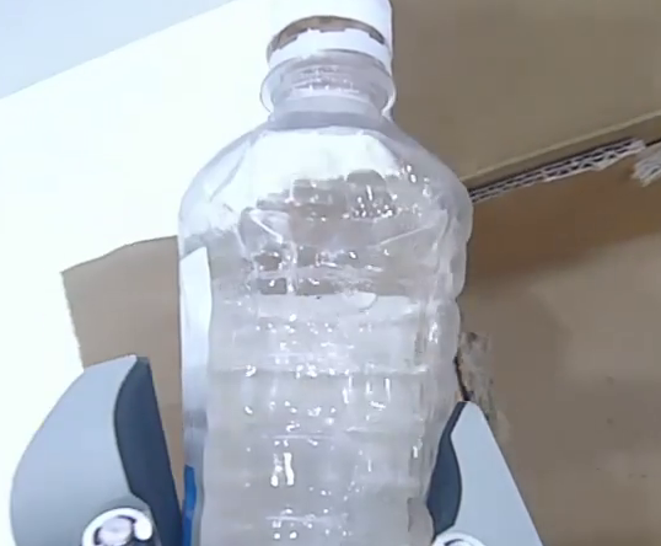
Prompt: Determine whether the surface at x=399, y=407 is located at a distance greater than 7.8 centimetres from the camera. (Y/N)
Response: Y.

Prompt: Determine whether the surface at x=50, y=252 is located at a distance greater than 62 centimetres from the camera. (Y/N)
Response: N.

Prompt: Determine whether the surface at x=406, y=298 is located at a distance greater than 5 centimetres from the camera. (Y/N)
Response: Y.

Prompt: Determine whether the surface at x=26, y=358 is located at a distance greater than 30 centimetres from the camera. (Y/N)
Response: Y.

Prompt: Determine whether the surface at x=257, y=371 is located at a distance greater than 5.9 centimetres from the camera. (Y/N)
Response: Y.

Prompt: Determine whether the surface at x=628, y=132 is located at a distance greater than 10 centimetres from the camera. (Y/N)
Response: Y.

